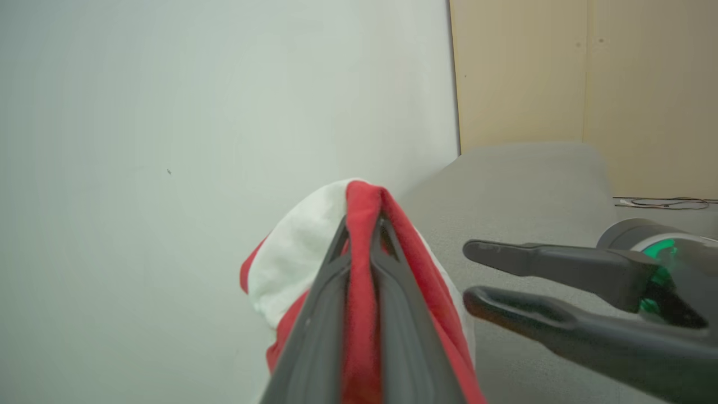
camera-to-point x=311, y=184 distance: 26.3 inches
point x=181, y=350 camera distance: 17.7 inches
point x=452, y=243 depth value: 21.8 inches
d(point x=181, y=350, point x=129, y=100): 15.8 inches
depth of point x=129, y=100: 14.9 inches
closest to lens, point x=393, y=155 or point x=79, y=210: point x=79, y=210
3D dist point x=253, y=134 to point x=452, y=243: 17.9 inches
estimated depth of point x=253, y=134: 21.3 inches
